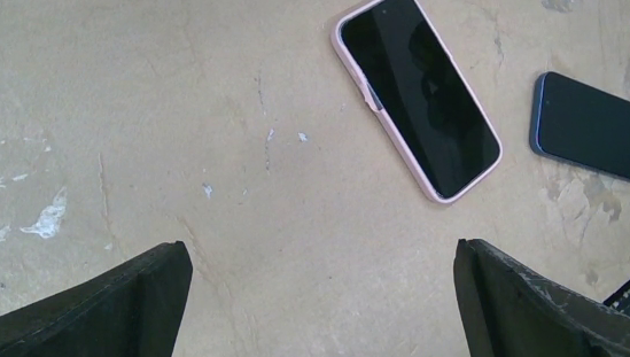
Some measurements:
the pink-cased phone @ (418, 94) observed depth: 34.9 cm
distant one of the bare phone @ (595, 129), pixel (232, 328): the bare phone @ (595, 129)
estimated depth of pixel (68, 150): 28.9 cm
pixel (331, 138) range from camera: 33.8 cm
